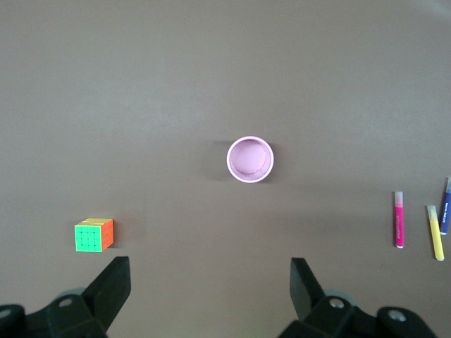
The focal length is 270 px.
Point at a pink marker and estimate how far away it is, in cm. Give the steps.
Position in the image: (398, 193)
Edges: (399, 191), (399, 248)
Apparent size = 248 - 191 = 57 px
Actual size: about 13.1 cm
Depth = focal length * actual size / apparent size = 270 * 13.1 / 57 = 62.1 cm
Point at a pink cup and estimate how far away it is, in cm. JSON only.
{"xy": [249, 155], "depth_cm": 61.8}
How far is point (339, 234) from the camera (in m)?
0.636
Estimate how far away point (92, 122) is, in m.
0.630
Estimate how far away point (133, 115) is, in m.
0.625
